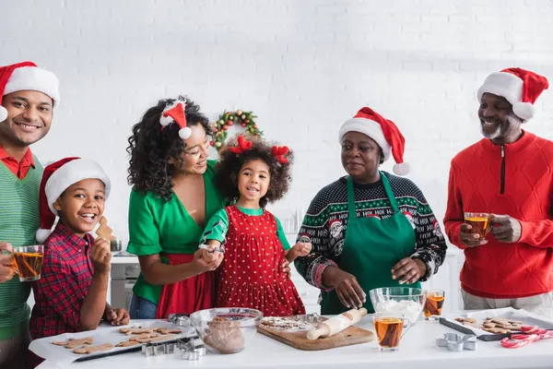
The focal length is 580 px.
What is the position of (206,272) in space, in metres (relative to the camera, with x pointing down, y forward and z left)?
(0.37, 2.43, 0.29)

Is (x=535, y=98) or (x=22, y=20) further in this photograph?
(x=22, y=20)

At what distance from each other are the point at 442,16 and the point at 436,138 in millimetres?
1123

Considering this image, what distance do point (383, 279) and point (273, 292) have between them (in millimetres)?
474

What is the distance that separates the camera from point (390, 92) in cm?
533

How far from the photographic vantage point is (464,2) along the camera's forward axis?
209 inches

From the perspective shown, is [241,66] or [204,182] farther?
[241,66]

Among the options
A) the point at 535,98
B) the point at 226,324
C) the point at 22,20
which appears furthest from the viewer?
the point at 22,20

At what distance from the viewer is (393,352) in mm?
1734

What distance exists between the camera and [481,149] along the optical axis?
2775mm

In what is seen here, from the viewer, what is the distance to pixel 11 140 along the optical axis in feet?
7.45

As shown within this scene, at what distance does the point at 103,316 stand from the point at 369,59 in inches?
151

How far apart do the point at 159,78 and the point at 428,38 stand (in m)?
2.48

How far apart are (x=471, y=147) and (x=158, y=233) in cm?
157

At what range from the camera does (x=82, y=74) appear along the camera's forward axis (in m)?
5.19

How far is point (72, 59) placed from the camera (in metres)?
5.18

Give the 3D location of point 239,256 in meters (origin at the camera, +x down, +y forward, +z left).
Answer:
(0.30, 2.42, 0.16)

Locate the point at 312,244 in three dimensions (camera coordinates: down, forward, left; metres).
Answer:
(0.26, 2.53, -0.16)

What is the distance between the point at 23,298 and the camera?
2.24 meters

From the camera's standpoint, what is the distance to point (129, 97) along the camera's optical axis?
5.21m

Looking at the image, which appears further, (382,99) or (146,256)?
(382,99)

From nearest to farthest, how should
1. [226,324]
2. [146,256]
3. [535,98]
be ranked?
[226,324] → [146,256] → [535,98]

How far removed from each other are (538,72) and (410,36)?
124cm
